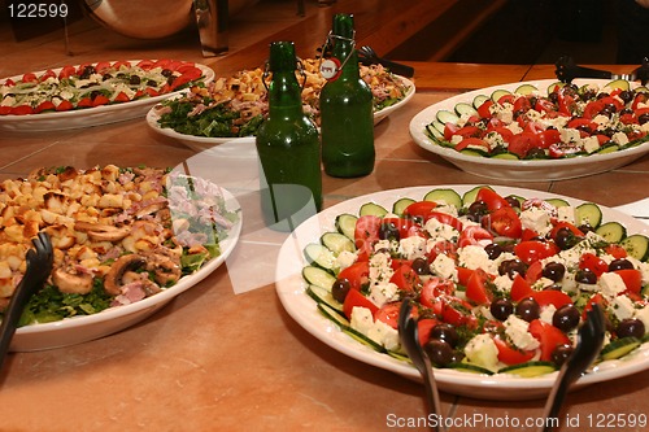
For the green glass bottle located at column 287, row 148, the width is 0.08 m.
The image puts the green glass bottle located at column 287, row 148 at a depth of 1.56 m.
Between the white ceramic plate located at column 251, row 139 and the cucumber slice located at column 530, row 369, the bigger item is the white ceramic plate.
